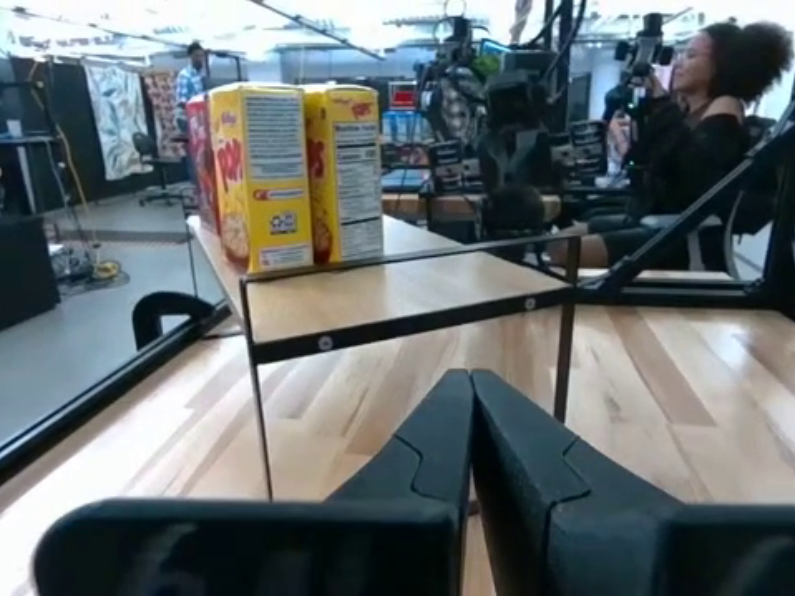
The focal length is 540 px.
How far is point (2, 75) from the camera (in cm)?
345.5
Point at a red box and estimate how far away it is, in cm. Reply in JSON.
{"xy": [198, 145], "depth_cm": 50.7}
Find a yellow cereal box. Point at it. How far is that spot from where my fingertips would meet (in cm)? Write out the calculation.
Where the fingertips would meet: at (475, 395), depth ~ 11.0 cm
Yellow cereal box: at (339, 105), depth ~ 35.0 cm
Ahead = object depth - fingertip depth = 35.0 - 11.0 = 24.0 cm
Right of the fingertips ~ -6.6 cm
Down from the fingertips ~ -14.7 cm
Straight-line distance = sqrt(ahead**2 + right**2 + down**2) = sqrt(24.0**2 + (-6.6)**2 + (-14.7)**2) = 28.9 cm
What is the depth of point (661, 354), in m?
0.590
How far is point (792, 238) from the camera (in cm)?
67.7
